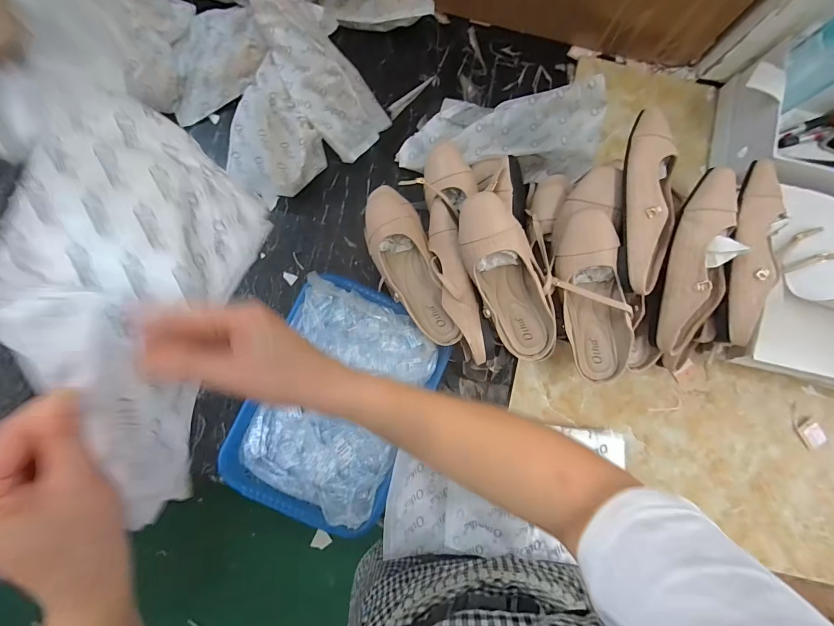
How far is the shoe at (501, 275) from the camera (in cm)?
47.7
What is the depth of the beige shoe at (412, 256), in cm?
51.6
